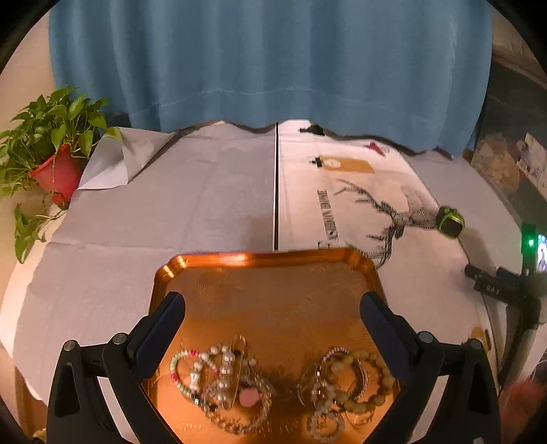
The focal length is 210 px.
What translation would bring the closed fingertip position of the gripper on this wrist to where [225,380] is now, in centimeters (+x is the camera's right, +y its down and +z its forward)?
(-4.1, 9.7, 1.7)

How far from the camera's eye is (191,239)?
0.892 feet

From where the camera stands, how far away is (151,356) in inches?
2.56

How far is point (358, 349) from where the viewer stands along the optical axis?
0.175 meters

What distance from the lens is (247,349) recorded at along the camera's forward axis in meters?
0.181

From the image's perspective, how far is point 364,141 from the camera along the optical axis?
1.561 ft

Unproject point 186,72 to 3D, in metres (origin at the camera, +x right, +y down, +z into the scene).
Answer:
(-0.202, -0.376, 0.360)

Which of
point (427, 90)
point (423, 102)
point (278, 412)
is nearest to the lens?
point (278, 412)

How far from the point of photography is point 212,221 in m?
0.293

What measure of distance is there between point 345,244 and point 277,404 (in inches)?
8.05

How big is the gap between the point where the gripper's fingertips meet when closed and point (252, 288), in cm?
10.1

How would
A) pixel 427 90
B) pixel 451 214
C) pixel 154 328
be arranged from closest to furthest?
pixel 154 328
pixel 451 214
pixel 427 90

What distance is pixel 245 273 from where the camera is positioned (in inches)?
9.37

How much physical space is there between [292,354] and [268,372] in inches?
1.17

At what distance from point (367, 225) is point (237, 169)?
0.825 feet

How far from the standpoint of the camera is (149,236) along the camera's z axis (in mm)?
276

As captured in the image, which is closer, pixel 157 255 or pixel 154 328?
pixel 154 328

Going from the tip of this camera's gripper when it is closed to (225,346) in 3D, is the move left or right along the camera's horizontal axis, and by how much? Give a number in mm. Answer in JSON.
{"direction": "left", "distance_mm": 44}

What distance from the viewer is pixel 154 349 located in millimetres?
68

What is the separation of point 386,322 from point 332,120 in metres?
0.473

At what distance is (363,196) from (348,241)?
109 millimetres

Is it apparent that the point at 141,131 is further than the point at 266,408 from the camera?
Yes

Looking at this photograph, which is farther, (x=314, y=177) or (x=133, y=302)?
(x=314, y=177)

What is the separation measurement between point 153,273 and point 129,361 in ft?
0.680

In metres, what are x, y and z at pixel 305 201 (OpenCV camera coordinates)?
(0.051, -0.045, 0.317)

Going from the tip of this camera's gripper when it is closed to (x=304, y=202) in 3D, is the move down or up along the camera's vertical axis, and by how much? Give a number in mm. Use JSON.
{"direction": "up", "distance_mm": 78}

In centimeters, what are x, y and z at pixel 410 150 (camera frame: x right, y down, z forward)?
(39.2, -22.8, 46.8)
